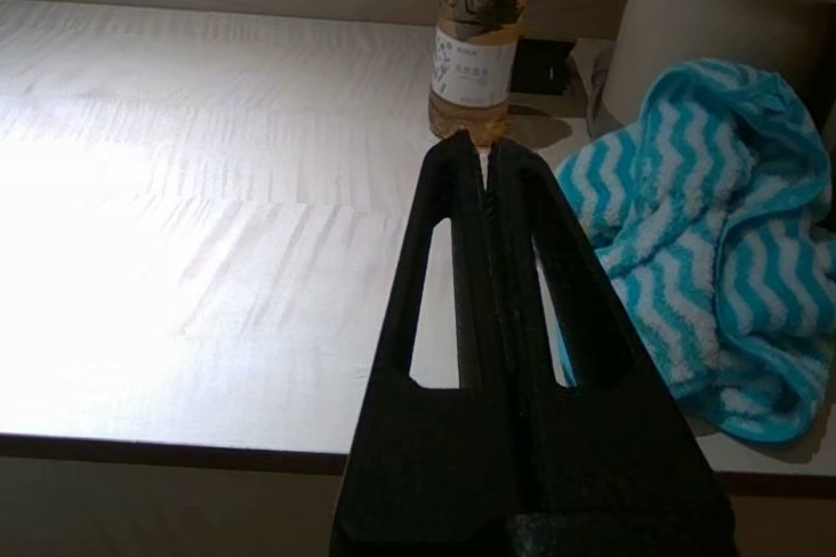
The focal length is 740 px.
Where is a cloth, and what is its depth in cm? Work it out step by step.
Location: (699, 186)
Edges: (651, 87), (820, 407)
Size in pixels = √((820 − 651)² + (407 − 87)²) = 362 px
Physical size ≈ 19.9 cm
Depth = focal length × physical size ÷ size in pixels = 740 × 19.9 ÷ 362 = 40.7 cm
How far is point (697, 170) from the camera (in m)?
0.414
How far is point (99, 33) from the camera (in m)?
0.734
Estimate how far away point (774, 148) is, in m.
0.446
